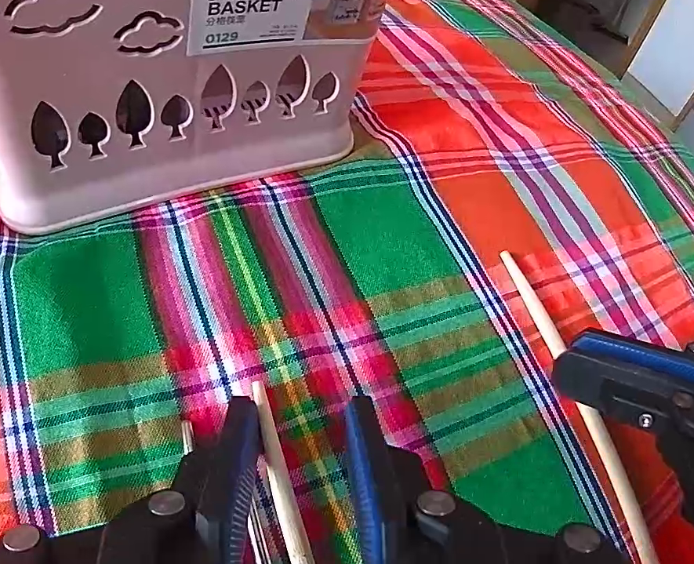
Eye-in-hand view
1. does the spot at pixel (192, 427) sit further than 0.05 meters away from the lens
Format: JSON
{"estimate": true}
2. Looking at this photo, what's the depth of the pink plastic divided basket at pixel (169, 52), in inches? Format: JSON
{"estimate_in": 5}
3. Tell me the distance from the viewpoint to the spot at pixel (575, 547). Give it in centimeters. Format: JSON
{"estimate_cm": 7}
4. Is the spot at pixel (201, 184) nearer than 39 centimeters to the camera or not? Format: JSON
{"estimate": true}
